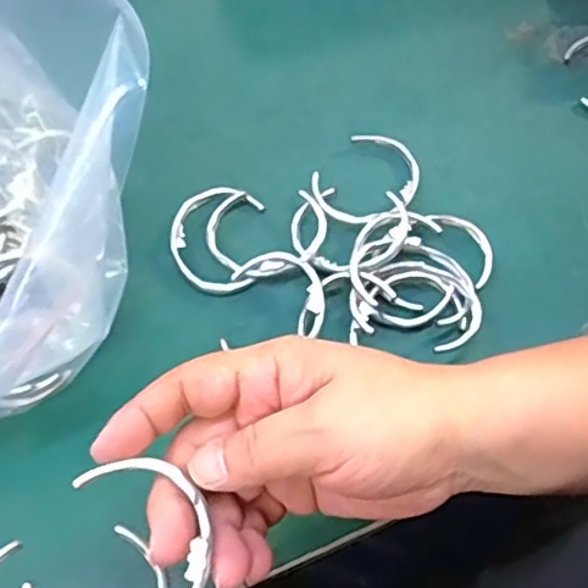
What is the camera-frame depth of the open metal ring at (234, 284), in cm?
38.7
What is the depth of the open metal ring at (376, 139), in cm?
40.0
